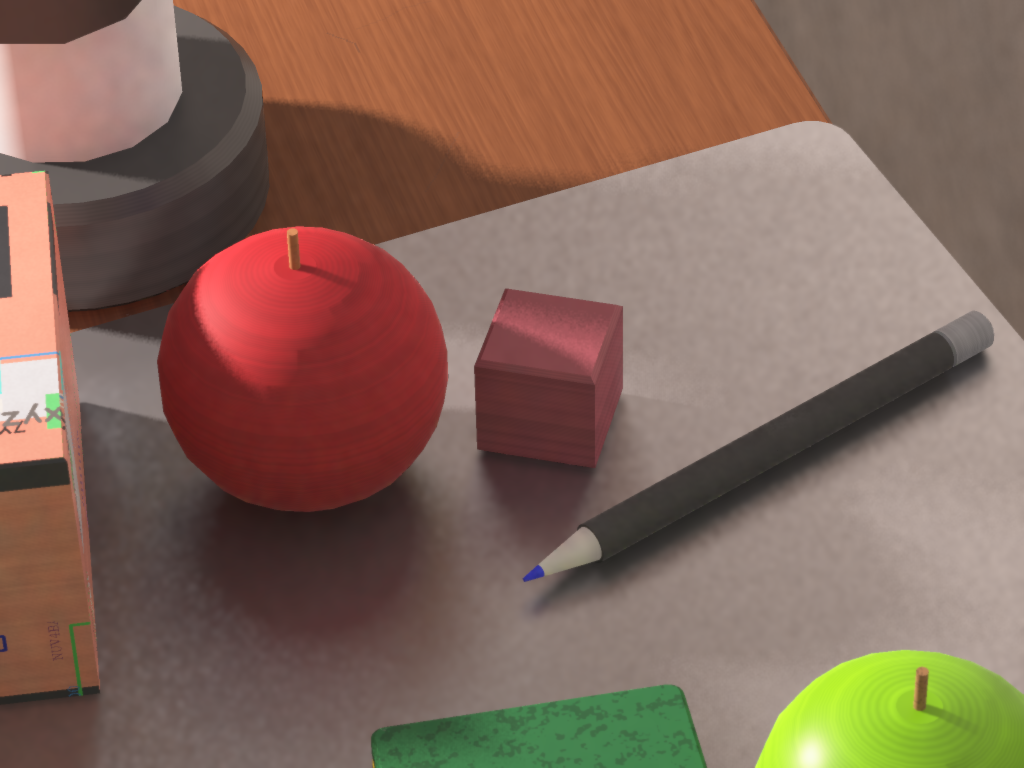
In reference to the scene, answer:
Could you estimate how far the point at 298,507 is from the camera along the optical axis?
817 mm

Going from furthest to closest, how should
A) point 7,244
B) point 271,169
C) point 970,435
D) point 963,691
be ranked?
point 271,169, point 970,435, point 7,244, point 963,691

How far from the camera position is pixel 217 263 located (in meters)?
0.816

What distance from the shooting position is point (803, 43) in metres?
1.793

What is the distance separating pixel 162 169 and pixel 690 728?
0.227 meters

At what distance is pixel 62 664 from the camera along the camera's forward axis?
785 millimetres

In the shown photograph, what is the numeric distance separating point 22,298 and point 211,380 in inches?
1.86

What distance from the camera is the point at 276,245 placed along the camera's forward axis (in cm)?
81.5

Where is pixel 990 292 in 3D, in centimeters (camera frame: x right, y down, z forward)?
(21.9, -4.2, 160.9)

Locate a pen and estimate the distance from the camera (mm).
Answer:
(769, 444), 838 mm

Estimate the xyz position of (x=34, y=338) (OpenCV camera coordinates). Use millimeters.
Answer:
(-105, -10, 775)

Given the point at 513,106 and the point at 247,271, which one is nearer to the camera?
the point at 247,271

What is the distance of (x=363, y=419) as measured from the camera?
0.800 meters

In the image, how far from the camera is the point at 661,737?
2.430 ft

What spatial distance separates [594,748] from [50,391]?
14.1 centimetres

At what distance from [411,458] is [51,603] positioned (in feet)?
0.316

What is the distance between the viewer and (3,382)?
2.506ft
